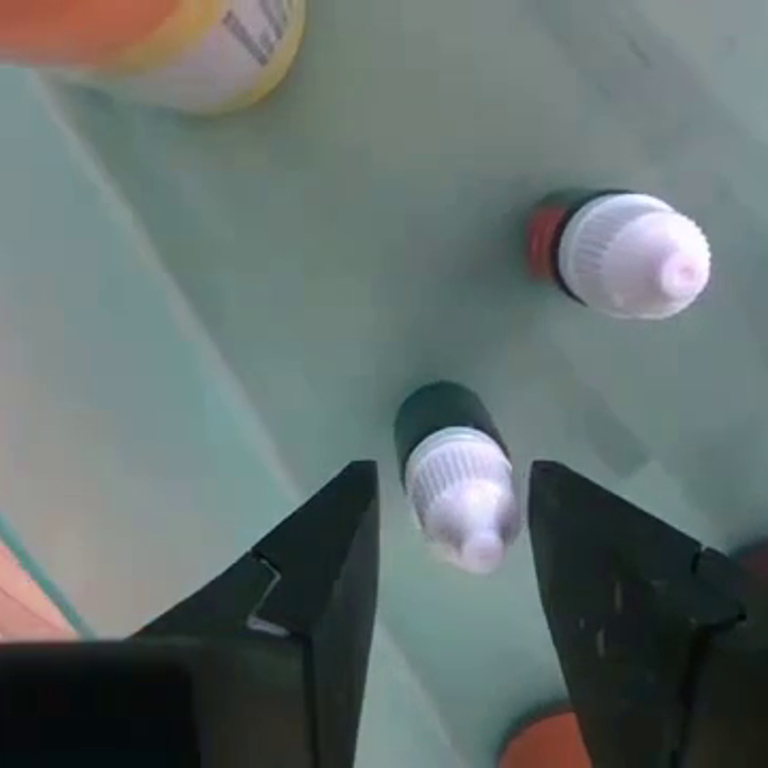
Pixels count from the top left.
If objects are stored in an array ordered by image column, with index 0 at the left, which gets index 0: the orange-capped bottle at pixel (150, 43) or the dark bottle at pixel (455, 474)?
The orange-capped bottle.
If the dark bottle at pixel (455, 474) and the orange-capped bottle at pixel (150, 43) were packed in a box in reverse order from how the photo shows them, which side would the orange-capped bottle at pixel (150, 43) be on, right or left?
Right.
Would the lens need a longer focus distance for the dark bottle at pixel (455, 474) than for the orange-capped bottle at pixel (150, 43)?
Yes.
